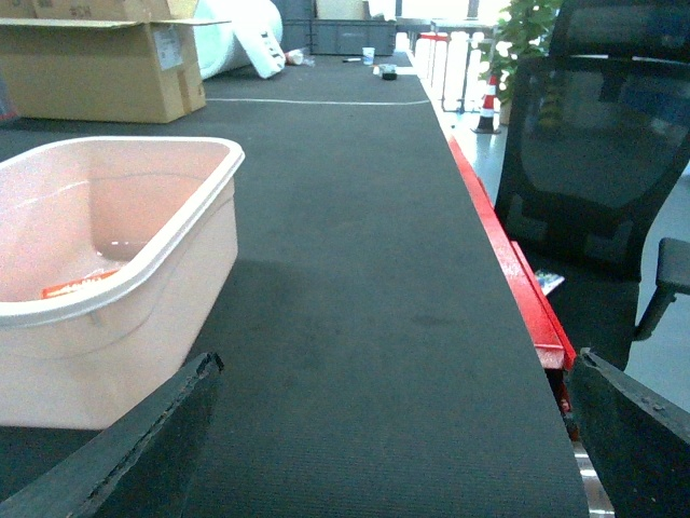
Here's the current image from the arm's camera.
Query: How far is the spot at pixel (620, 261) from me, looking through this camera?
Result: About 126.4 centimetres.
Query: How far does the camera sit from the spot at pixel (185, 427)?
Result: About 8.7 centimetres.
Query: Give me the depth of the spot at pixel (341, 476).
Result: About 31.0 centimetres.
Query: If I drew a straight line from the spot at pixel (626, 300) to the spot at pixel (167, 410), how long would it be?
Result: About 139.5 centimetres.
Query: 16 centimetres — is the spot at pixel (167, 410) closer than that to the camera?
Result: Yes.
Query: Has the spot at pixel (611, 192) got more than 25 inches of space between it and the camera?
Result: Yes.
